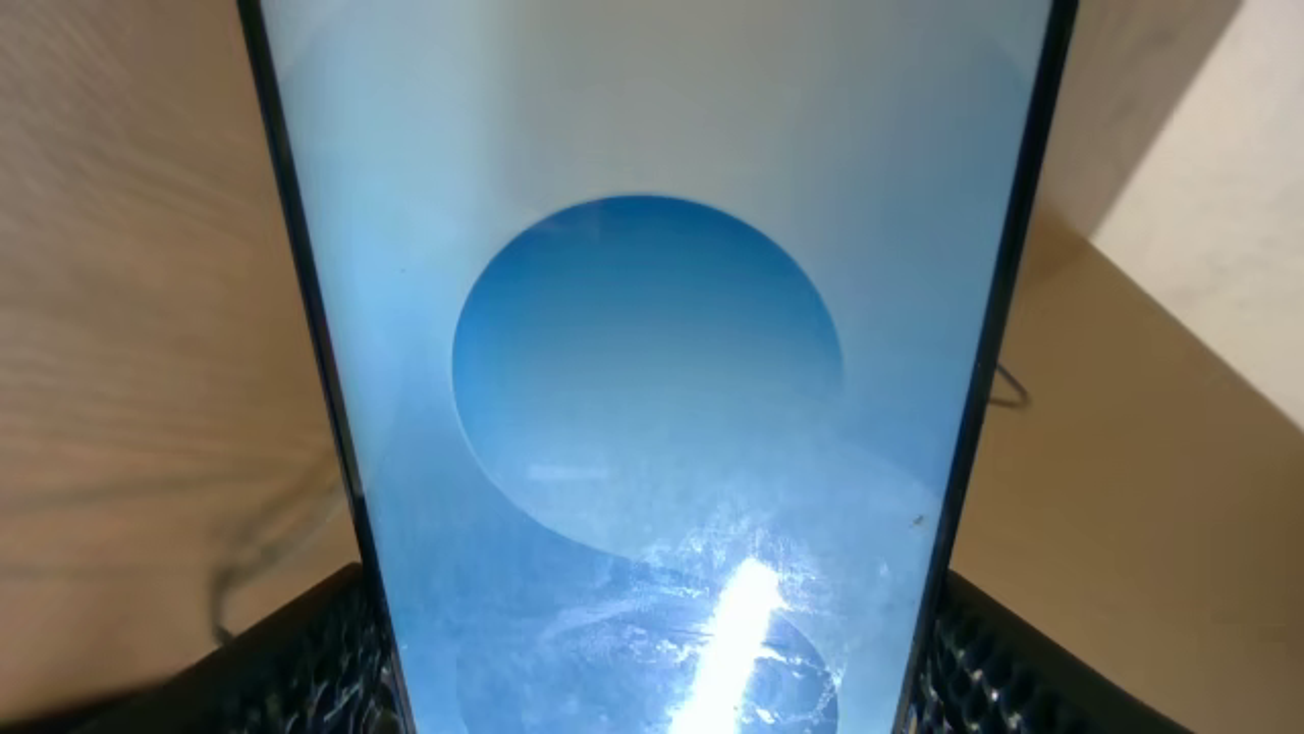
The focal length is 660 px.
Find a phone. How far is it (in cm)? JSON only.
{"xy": [659, 211], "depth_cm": 6.9}
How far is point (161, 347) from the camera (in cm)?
16.9
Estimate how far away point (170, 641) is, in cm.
30.0
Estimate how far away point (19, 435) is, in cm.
16.6
